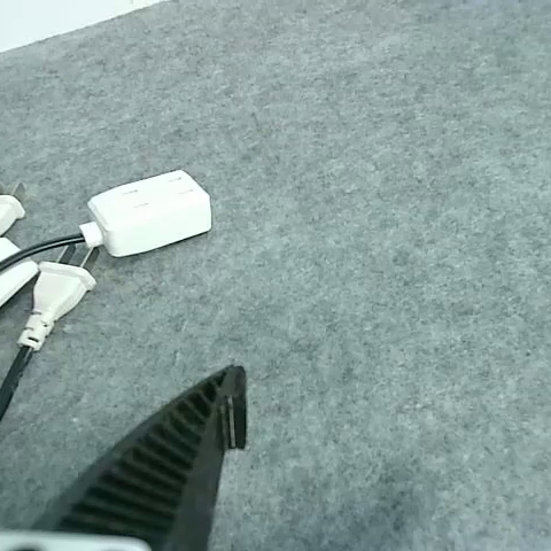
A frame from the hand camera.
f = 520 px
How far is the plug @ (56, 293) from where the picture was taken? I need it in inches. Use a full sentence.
From the viewpoint of this photo, the plug @ (56, 293) is 8.8 in away.
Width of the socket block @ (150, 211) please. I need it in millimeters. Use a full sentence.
Edge to edge, the socket block @ (150, 211) spans 30 mm.
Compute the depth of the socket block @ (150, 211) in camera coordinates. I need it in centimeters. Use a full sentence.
From the lens, the socket block @ (150, 211) is about 22.3 cm away.
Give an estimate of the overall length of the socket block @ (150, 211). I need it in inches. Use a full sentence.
Physically, the socket block @ (150, 211) is about 2.2 in in length.
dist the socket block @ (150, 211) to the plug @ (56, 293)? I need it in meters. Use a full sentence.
Measured in 3D, the distance from the socket block @ (150, 211) to the plug @ (56, 293) is 0.053 m.
